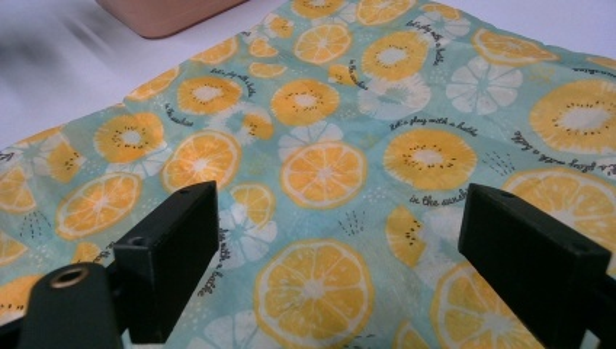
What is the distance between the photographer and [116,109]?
240mm

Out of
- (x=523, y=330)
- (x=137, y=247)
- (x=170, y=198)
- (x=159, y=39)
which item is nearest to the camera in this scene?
(x=137, y=247)

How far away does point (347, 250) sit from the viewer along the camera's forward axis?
0.490ft

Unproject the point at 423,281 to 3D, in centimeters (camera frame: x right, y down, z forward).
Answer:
(5.0, 4.6, 13.5)

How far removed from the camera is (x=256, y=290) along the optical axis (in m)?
0.143

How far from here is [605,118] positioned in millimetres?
173

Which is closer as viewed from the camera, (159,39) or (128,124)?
(128,124)

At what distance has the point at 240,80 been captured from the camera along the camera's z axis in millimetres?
247

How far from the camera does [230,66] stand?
0.259 meters

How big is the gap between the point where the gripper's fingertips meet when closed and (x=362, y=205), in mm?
56

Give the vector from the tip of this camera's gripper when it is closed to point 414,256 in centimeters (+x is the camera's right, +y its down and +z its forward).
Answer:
(4.0, 3.1, 3.0)

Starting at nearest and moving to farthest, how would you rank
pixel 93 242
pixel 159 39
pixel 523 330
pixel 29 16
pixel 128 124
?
1. pixel 523 330
2. pixel 93 242
3. pixel 128 124
4. pixel 159 39
5. pixel 29 16

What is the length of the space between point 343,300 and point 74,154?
0.660 feet

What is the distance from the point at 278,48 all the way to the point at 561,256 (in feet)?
0.819

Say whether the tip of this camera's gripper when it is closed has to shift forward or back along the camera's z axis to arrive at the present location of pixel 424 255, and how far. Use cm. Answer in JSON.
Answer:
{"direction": "forward", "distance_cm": 3.0}

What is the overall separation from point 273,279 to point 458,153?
12.1 cm

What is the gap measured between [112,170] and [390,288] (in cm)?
18.4

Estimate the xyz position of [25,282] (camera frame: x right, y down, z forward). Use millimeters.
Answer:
(-144, 56, 161)

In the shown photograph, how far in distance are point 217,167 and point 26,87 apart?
23.6 cm

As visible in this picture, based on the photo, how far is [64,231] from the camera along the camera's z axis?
0.581ft

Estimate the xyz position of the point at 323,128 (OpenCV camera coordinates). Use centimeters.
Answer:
(1.0, -2.9, 20.5)

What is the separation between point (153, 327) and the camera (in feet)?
0.219

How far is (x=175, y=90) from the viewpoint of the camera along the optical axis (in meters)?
0.245

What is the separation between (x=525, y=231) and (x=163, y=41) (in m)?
0.344

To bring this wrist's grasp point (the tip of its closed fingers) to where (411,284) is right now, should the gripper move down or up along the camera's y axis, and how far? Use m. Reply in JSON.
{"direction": "down", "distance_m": 0.041}

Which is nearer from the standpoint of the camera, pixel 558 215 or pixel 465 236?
pixel 465 236

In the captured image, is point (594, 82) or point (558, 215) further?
point (594, 82)
